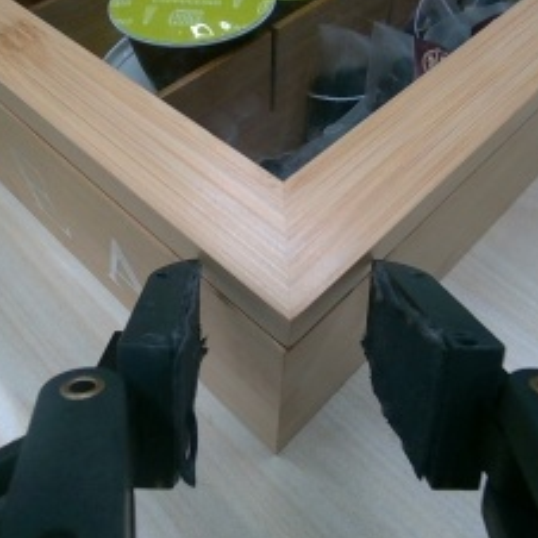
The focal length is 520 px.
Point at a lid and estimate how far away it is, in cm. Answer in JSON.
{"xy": [167, 13], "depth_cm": 15.9}
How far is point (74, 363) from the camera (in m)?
0.181
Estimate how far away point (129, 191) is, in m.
0.104
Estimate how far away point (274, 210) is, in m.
0.105
